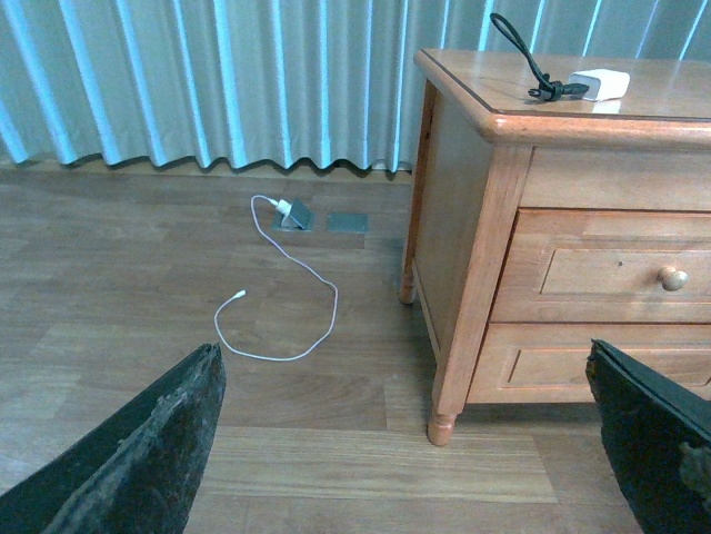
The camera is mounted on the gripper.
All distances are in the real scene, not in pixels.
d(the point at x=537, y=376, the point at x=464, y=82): 38.4 cm.
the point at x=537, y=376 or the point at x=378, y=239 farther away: The point at x=378, y=239.
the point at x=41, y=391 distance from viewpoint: 77.3 cm.
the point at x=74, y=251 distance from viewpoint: 114.7 cm.
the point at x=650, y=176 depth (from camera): 43.0 cm.
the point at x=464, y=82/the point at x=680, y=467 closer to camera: The point at x=680, y=467.
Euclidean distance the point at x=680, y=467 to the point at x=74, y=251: 133.3 cm.
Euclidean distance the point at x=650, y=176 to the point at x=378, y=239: 84.7 cm.
